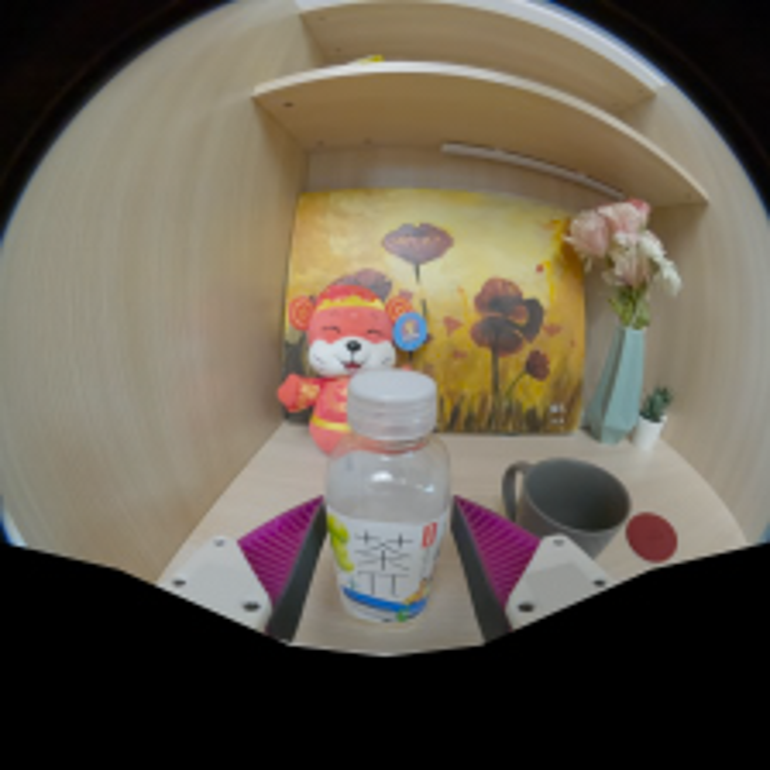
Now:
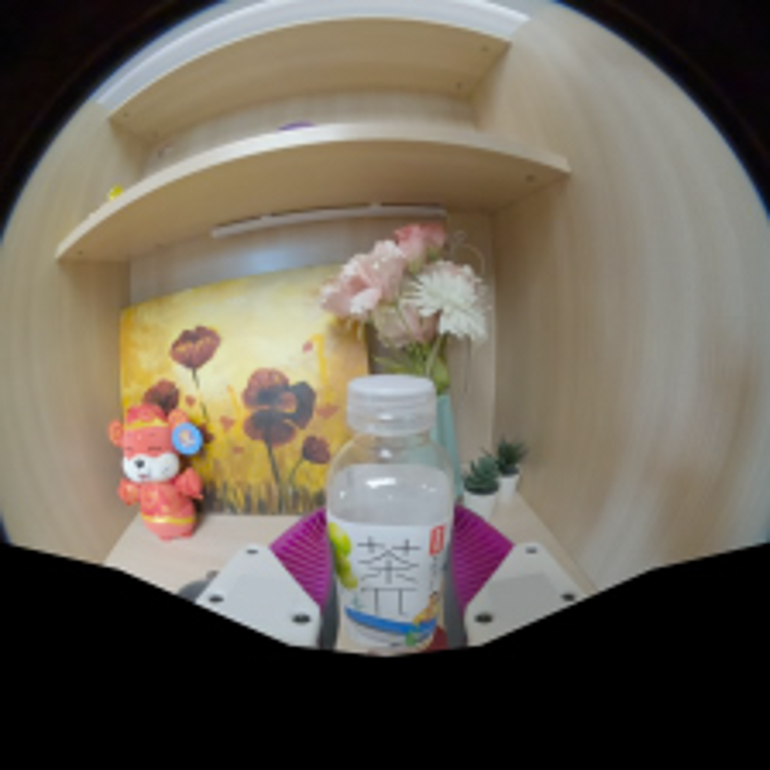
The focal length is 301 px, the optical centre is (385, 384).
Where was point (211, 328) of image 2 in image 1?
[441, 228]
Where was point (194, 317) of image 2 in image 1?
[417, 215]
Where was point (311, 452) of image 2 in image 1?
[533, 366]
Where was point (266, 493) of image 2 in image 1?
[479, 406]
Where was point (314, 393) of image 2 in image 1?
[543, 311]
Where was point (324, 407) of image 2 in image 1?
[550, 325]
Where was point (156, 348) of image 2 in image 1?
[359, 237]
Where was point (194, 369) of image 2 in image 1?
[417, 264]
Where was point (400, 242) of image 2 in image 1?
[637, 208]
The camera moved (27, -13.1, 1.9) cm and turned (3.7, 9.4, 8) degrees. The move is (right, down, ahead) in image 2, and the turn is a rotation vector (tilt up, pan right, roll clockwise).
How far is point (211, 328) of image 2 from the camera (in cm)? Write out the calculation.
In image 1: (441, 228)
Lens distortion: too large to triangulate
Depth by eye ≈ 42.9 cm
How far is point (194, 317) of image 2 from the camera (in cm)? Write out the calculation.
In image 1: (417, 215)
Lens distortion: too large to triangulate
Depth by eye ≈ 42.5 cm
